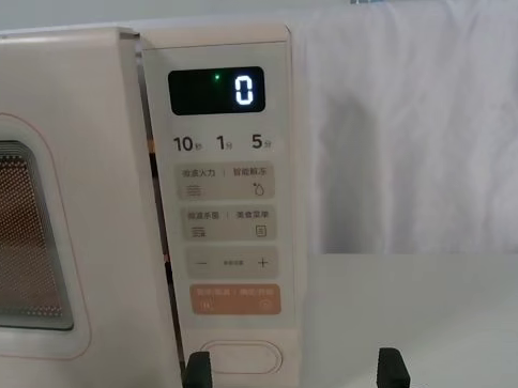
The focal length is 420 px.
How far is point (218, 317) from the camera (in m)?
0.281
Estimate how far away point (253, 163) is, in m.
0.242
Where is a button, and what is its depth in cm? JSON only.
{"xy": [255, 358], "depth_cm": 29.1}
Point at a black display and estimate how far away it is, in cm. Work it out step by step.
Pixel: (233, 89)
Endpoints: (171, 93), (265, 89)
Span in pixels = √((265 - 171)² + (93 - 89)²) = 94 px
Physical span ≈ 5.2 cm
Distance = focal length × physical span / span in pixels = 420 × 5.2 / 94 = 23.2 cm
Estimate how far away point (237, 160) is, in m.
0.243
